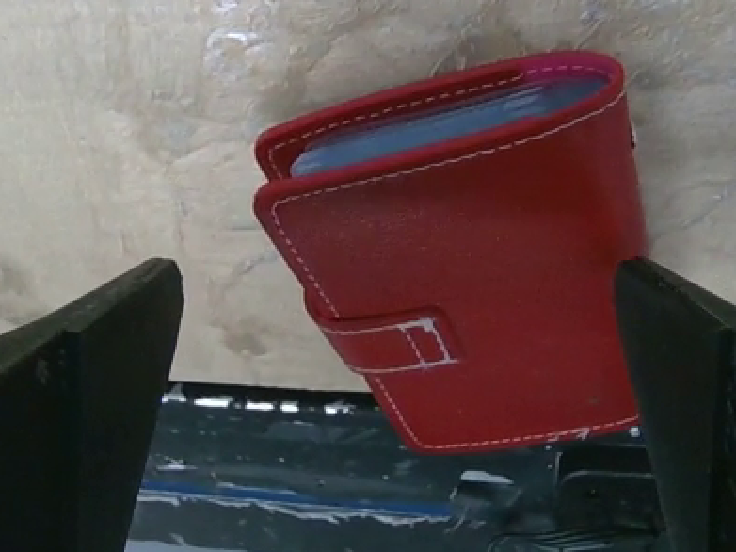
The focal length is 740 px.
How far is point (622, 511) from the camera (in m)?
0.250
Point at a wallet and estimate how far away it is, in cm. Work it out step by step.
Position in the image: (454, 260)
Edge pixels: (301, 283), (644, 234)
Span in the image = sqrt((644 - 301)^2 + (283 - 234)^2) = 346 px
True span ≈ 7.1 cm
Depth = focal length * true span / span in the image = 740 * 7.1 / 346 = 15.2 cm
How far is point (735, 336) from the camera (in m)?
0.099
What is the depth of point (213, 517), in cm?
30.0
